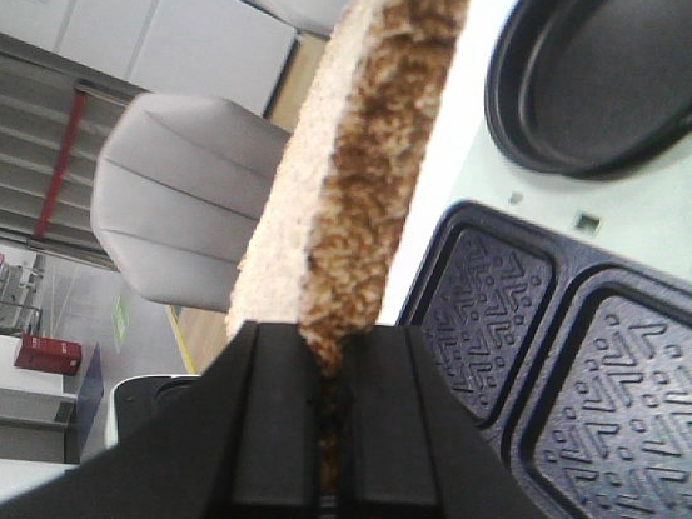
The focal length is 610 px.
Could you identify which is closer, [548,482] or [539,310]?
[548,482]

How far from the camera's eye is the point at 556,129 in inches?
14.77

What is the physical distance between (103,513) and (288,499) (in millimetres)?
21

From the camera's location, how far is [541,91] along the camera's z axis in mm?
396

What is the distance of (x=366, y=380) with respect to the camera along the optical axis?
0.10 m

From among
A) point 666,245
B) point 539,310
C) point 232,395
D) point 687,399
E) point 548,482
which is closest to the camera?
point 232,395

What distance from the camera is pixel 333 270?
10.4 centimetres

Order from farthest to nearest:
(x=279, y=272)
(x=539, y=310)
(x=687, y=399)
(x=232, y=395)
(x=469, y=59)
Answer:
(x=469, y=59) > (x=539, y=310) > (x=687, y=399) > (x=279, y=272) > (x=232, y=395)

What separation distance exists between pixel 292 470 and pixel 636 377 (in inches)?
10.30

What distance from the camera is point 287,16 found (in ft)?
3.51

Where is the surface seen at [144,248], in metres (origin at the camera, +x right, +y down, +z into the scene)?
(-0.465, -0.026, 1.410)

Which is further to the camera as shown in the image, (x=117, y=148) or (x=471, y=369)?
(x=117, y=148)

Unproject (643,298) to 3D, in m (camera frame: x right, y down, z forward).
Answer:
(0.143, 0.018, 0.301)

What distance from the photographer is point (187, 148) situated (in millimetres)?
1384

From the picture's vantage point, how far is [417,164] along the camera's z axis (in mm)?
101

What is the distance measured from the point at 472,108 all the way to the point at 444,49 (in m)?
0.47

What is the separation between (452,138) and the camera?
55.3 cm

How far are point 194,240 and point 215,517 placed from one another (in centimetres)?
144.2

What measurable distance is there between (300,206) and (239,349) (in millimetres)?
52

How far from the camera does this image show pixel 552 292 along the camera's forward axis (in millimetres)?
345

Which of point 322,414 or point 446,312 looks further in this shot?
point 446,312

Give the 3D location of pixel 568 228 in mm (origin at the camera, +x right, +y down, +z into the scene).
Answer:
(124, -18, 346)

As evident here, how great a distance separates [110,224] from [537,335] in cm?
124.2
